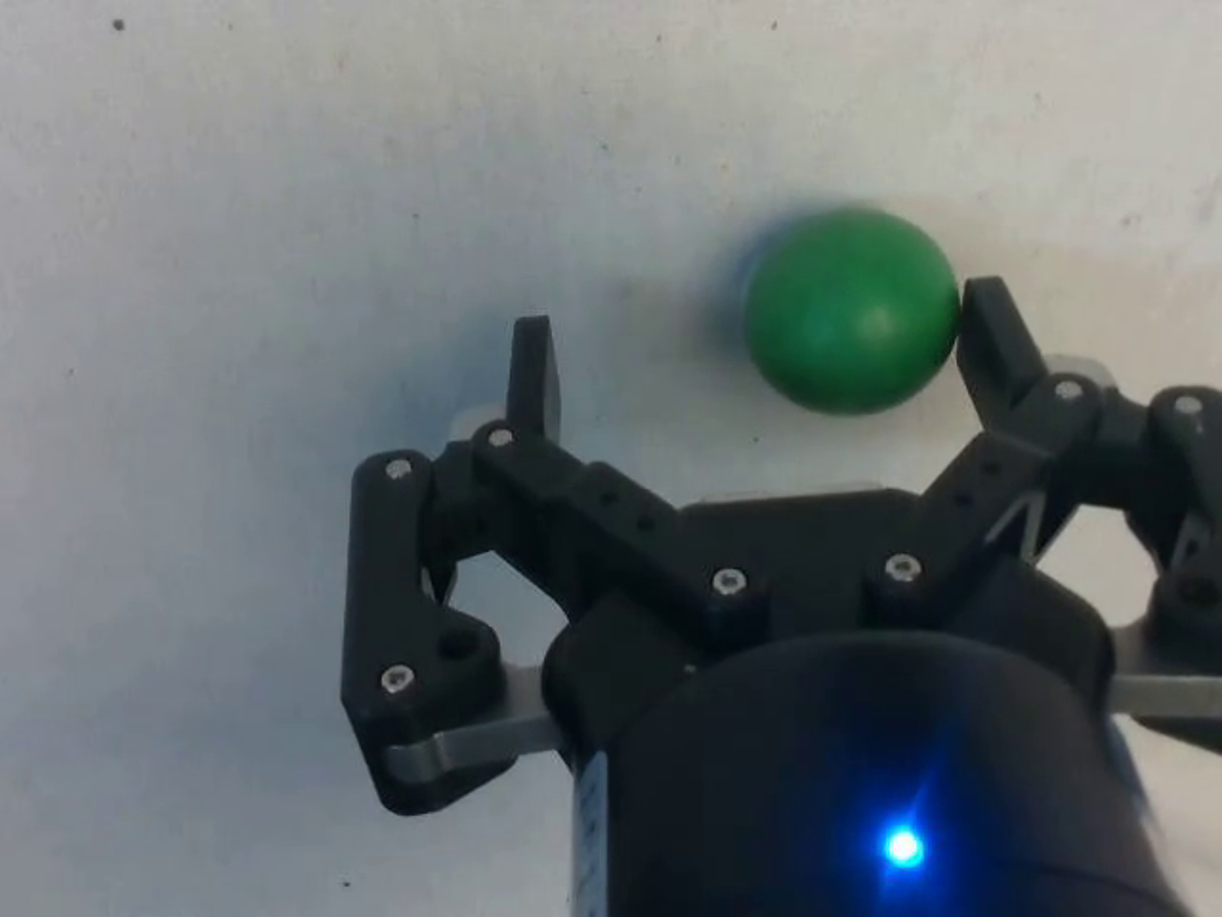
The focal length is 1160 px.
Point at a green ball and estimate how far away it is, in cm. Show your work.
Pixel: (854, 295)
Edge pixels: (747, 311), (957, 311)
Span in the image = 957 − 747 = 210 px
True span ≈ 4.2 cm
Depth = focal length × true span / span in the image = 1160 × 4.2 / 210 = 23.2 cm
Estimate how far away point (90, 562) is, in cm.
32.5
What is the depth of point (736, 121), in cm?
23.8
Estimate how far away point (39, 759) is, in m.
0.39
